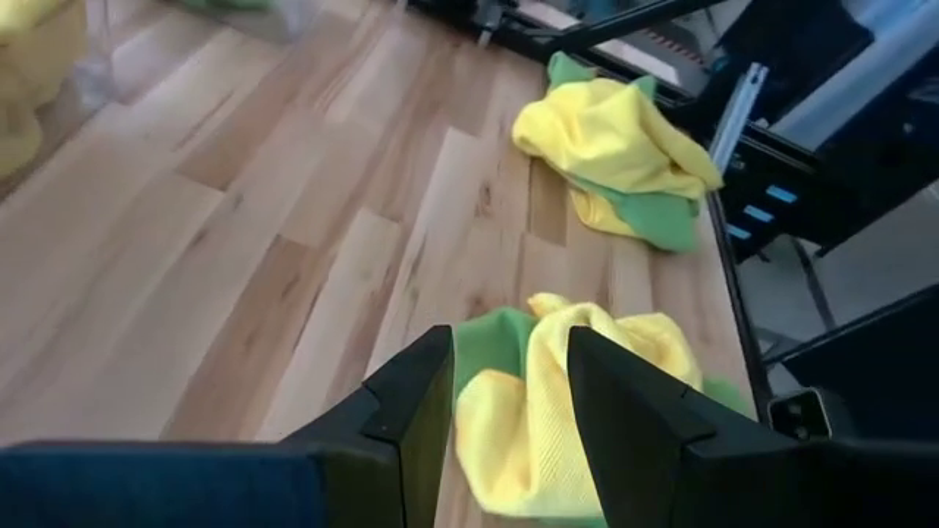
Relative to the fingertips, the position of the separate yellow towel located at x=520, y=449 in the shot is lower.
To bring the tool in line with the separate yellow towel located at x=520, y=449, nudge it right.
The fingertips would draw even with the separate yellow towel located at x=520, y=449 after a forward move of 5 inches.
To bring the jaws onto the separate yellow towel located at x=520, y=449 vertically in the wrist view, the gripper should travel 5 inches down.
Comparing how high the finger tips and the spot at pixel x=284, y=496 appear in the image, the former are higher.
